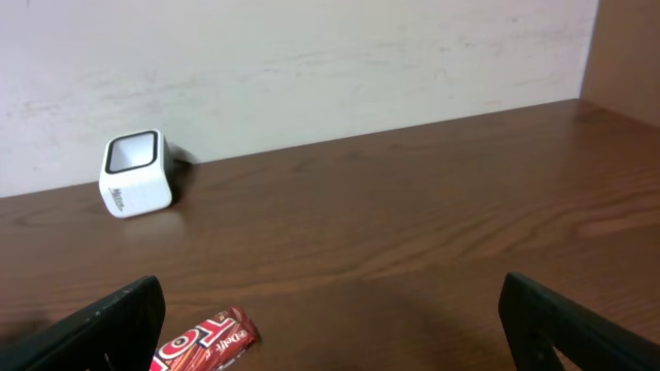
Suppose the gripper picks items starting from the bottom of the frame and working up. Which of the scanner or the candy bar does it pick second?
The scanner
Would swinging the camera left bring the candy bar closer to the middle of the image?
Yes
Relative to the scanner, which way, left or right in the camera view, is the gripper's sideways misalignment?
Right
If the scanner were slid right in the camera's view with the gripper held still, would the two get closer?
Yes
